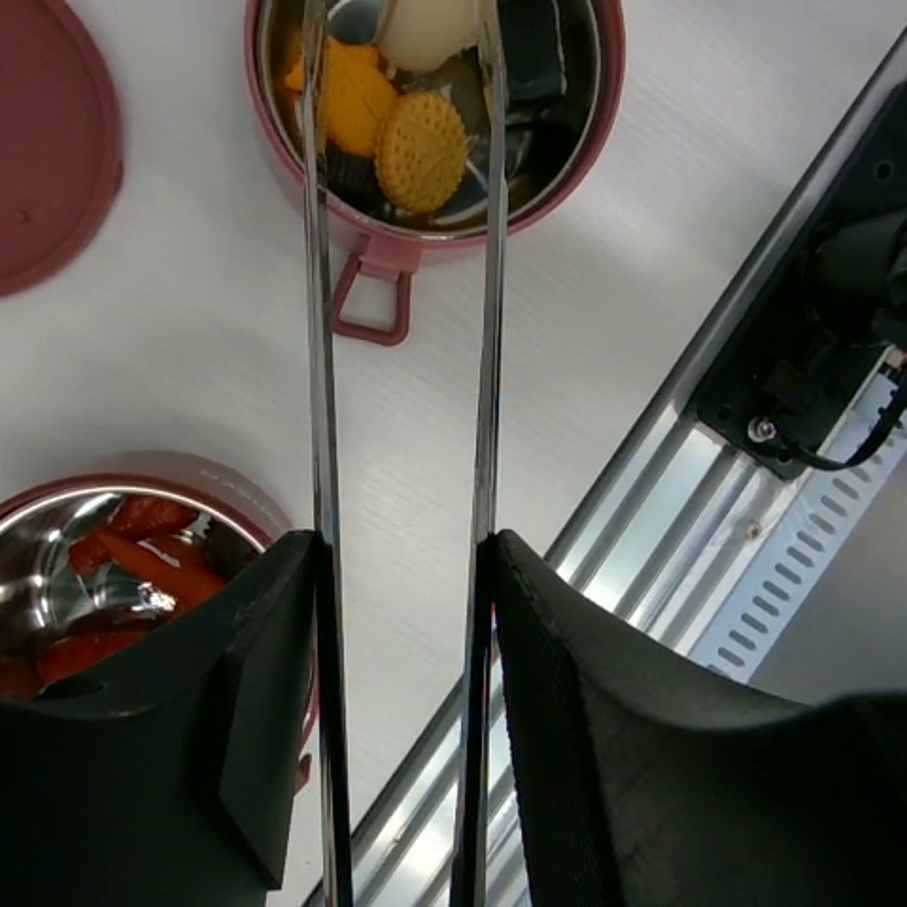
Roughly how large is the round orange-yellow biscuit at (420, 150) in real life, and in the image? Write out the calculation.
Physical span ≈ 4.7 cm
Opposite edges: (420, 93), (420, 212)
Span in the image = 212 - 93 = 119 px
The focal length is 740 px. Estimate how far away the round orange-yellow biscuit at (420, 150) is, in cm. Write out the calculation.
Distance from the camera = focal length · physical span / span in the image = 740 · 4.7 / 119 = 29.2 cm
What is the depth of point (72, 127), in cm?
31.6
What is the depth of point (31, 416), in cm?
33.5
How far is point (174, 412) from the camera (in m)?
0.343
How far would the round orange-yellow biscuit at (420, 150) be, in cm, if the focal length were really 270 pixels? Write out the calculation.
Distance from the camera = focal length · physical span / span in the image = 270 · 4.7 / 119 = 10.7 cm
